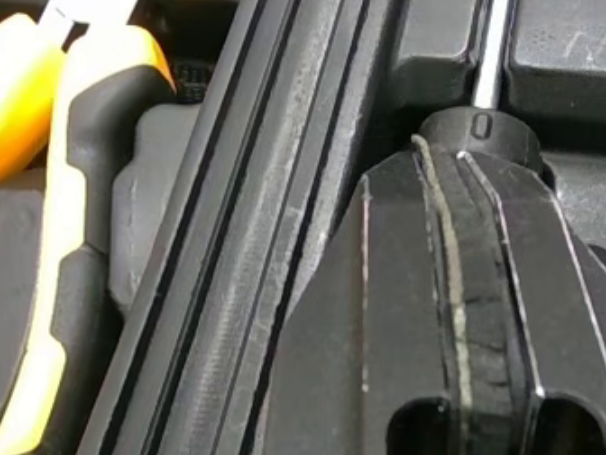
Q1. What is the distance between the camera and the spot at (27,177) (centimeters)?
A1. 12.7 centimeters.

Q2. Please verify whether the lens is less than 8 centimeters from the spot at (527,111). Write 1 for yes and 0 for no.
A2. 0

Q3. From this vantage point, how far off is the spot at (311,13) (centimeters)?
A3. 11.5 centimeters.

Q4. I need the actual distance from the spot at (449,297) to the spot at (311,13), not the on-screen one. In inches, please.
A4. 2.6 inches.

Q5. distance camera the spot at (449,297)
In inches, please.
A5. 2.5 inches.

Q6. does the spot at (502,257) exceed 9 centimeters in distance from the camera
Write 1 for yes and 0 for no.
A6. 0

